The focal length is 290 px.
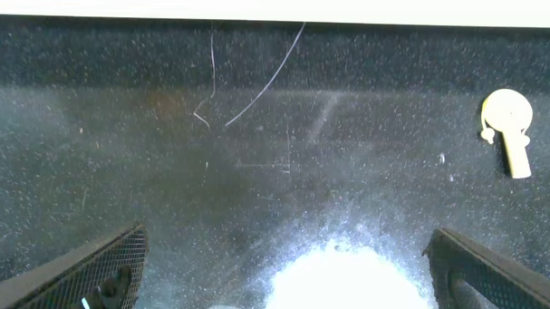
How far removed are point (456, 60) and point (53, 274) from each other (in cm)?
42.2

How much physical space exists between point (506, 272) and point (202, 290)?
270 millimetres

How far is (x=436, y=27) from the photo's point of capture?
0.366m

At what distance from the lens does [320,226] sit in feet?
0.994

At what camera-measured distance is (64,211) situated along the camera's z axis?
0.297 metres

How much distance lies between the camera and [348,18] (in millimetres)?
264

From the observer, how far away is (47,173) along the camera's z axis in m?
0.305

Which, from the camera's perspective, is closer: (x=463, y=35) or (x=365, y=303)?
(x=365, y=303)

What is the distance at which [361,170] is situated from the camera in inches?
12.60

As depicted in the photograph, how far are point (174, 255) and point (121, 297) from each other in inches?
8.62

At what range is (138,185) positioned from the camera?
30.7cm

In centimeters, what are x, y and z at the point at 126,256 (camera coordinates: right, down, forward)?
(-4.5, 3.1, 8.7)

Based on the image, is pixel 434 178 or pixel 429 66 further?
pixel 429 66

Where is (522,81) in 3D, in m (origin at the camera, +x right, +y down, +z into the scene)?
(0.296, -0.088, 0.354)

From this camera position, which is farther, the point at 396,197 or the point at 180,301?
the point at 396,197

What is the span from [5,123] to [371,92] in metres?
0.413

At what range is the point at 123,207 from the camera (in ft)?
0.985

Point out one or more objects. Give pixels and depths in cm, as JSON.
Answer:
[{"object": "stick handle", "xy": [516, 156], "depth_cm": 32.2}]
